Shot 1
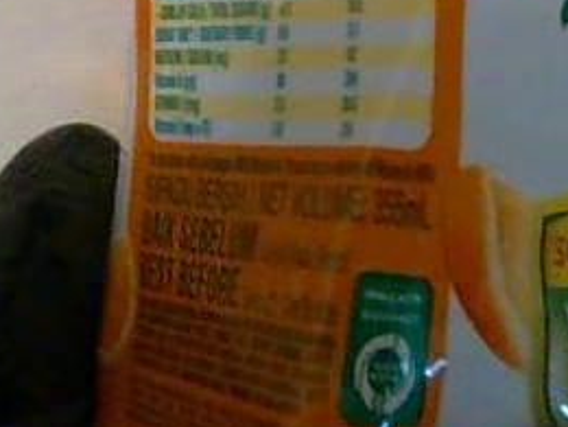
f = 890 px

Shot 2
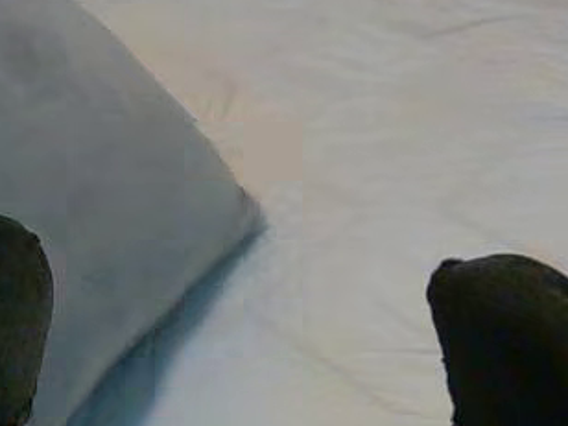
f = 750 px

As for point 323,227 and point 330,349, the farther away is point 323,227.
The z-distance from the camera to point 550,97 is 0.467 metres.
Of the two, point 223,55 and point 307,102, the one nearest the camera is point 307,102.
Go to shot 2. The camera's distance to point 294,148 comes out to 0.451 metres.
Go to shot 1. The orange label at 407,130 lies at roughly 0.062 metres from the camera.
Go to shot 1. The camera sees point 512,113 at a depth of 0.063 metres.
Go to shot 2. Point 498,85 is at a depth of 0.484 metres.
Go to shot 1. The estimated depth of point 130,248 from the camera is 0.071 metres.
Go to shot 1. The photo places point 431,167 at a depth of 0.062 metres.
